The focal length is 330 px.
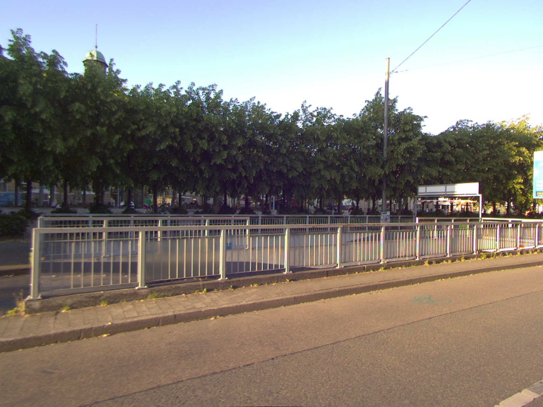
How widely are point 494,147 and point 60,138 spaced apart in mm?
25857

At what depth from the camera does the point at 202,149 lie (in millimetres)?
17667

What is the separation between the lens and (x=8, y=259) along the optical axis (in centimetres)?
814

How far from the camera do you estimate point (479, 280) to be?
7139mm

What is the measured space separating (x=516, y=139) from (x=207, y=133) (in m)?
22.6

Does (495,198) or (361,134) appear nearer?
(361,134)

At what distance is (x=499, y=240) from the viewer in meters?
11.0

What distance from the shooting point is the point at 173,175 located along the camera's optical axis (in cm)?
1733

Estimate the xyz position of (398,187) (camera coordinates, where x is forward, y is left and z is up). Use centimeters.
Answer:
(2177, -828, 99)

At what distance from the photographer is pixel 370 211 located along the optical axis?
23.3 meters

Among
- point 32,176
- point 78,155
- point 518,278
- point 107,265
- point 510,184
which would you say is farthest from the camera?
point 510,184

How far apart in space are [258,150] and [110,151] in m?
7.42

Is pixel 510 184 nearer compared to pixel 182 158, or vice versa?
pixel 182 158

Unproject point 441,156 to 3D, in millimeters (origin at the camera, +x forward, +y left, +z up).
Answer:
(23012, -11725, 3121)

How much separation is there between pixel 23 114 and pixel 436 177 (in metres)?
22.8

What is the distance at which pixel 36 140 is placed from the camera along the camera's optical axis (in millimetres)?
12724

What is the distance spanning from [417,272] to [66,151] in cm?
1374

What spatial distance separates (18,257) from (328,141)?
17088 mm

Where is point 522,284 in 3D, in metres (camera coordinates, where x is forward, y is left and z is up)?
(6.87, -5.19, -1.60)

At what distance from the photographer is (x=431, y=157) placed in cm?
2244

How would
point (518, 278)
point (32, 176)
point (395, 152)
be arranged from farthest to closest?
1. point (395, 152)
2. point (32, 176)
3. point (518, 278)

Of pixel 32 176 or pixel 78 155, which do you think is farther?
pixel 78 155

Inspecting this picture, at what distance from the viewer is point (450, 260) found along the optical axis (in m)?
9.03
